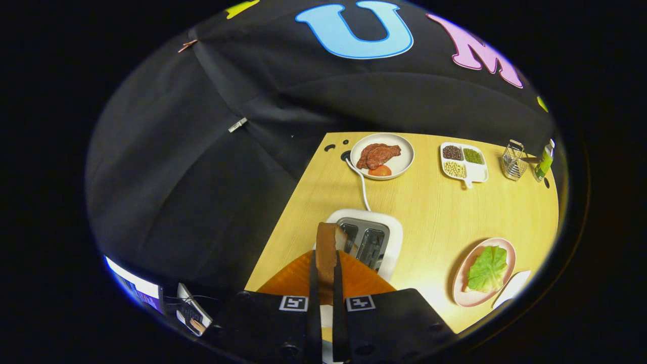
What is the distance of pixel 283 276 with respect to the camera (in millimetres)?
98

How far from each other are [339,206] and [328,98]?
0.46m

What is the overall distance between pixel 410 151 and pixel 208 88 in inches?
34.55

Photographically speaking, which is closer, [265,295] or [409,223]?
[265,295]

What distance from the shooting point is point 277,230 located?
48.9 centimetres

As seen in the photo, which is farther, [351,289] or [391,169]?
[391,169]

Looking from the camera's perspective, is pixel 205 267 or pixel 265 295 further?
pixel 205 267

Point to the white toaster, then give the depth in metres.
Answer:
[396,229], 0.213 metres

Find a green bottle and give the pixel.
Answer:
(543, 165)

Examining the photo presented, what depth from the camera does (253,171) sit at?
29.23 inches

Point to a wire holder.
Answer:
[513,160]

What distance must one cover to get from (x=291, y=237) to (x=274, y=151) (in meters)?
0.57

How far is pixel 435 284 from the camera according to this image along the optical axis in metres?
0.25

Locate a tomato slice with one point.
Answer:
(380,171)

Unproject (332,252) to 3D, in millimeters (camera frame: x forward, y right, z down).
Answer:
(126, 4, 60)

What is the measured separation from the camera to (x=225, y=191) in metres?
0.62

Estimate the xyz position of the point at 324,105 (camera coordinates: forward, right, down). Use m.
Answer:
(0.588, -0.013, -0.383)

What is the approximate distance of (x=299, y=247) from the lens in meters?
0.42

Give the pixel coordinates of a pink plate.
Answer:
(460, 289)

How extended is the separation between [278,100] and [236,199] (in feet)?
1.77

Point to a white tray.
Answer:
[513, 288]

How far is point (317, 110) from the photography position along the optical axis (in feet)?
2.05

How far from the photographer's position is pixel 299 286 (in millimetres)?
85
